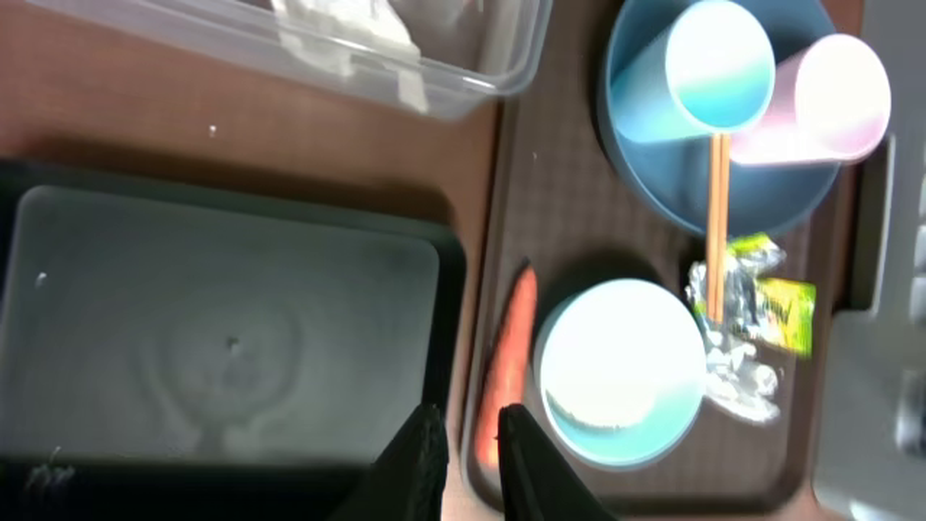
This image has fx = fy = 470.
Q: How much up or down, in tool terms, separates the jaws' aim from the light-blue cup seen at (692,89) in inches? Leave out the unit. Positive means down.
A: -1.5
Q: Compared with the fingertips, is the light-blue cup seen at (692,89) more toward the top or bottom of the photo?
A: top
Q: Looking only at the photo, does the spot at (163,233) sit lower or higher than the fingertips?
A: higher
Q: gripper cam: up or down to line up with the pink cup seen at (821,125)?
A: up
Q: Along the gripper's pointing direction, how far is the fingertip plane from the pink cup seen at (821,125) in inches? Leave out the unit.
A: 9.5
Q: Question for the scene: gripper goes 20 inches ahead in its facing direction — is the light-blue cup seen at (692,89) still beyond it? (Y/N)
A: N
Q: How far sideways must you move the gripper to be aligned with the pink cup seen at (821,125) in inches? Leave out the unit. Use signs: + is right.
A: 9.1
